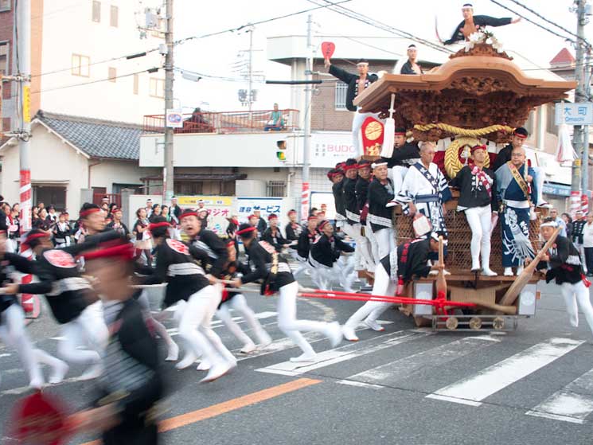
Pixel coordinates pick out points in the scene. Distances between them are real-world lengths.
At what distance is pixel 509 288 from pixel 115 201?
23840 mm

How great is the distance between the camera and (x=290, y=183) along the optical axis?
29096mm

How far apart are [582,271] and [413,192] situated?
254 centimetres

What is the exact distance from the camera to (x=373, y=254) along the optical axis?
1186 cm

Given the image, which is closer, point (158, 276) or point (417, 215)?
point (158, 276)

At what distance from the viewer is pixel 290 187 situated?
2910 cm

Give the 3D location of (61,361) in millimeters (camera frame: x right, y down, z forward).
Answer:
(-2447, 1452, 7223)

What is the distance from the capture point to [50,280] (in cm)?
669

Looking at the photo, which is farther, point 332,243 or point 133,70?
point 133,70

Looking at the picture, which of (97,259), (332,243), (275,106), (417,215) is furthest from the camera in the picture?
(275,106)

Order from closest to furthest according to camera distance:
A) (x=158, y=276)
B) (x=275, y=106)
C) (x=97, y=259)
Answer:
(x=97, y=259)
(x=158, y=276)
(x=275, y=106)

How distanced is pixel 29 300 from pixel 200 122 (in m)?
21.7

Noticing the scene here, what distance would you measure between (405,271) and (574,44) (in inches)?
720

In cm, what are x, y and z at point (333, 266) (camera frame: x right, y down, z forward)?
(78, 91, 1438)

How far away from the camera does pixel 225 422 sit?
5.80m

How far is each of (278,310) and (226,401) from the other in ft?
6.00

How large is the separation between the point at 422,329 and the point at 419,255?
1.46 m

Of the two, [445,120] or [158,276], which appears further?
[445,120]

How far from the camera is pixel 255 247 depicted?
8.11 m

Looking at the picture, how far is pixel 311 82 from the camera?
2145 cm

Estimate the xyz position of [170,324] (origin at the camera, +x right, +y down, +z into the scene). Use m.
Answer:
(-1.91, 1.54, 10.49)

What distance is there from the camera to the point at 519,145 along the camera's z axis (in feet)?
34.1

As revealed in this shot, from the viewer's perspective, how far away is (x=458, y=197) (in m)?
10.1
